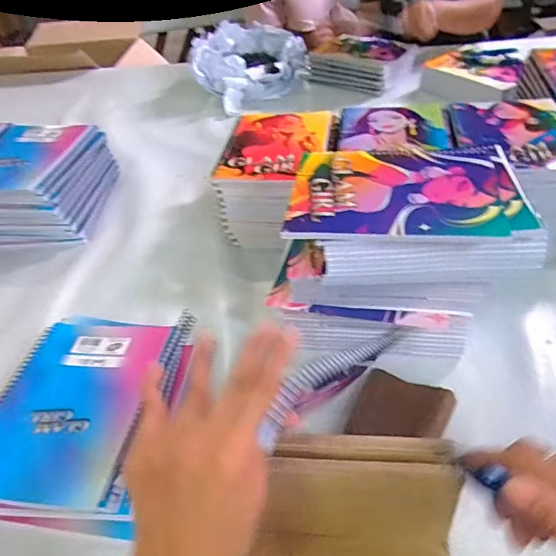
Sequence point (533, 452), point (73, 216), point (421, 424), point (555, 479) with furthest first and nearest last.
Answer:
1. point (73, 216)
2. point (421, 424)
3. point (533, 452)
4. point (555, 479)

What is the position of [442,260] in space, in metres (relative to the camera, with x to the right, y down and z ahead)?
(0.152, -0.016, 0.442)

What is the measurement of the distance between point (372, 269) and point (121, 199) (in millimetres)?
553

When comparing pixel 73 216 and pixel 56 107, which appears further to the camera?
pixel 56 107

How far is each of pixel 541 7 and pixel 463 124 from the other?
164.9cm

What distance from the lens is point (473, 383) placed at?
50.1cm

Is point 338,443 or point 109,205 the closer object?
point 338,443

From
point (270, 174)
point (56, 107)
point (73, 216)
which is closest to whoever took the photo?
point (270, 174)

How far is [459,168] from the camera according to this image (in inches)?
18.99

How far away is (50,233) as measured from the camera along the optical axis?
73.4 cm

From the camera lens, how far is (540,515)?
0.791 feet

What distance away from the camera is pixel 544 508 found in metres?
0.241

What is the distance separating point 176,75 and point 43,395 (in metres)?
1.069

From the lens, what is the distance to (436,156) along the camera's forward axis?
507 mm

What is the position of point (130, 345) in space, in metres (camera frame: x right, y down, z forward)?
(-0.159, 0.073, 0.518)

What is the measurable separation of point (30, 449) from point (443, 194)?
1.479 ft

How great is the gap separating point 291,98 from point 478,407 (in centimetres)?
89.5

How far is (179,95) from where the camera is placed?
121.3 cm

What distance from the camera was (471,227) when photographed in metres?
0.416

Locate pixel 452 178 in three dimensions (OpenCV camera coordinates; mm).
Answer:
(172, -98, 472)

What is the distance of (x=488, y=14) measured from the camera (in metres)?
1.166

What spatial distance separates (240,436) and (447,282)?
0.301 meters

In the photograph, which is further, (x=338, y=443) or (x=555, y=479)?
(x=338, y=443)
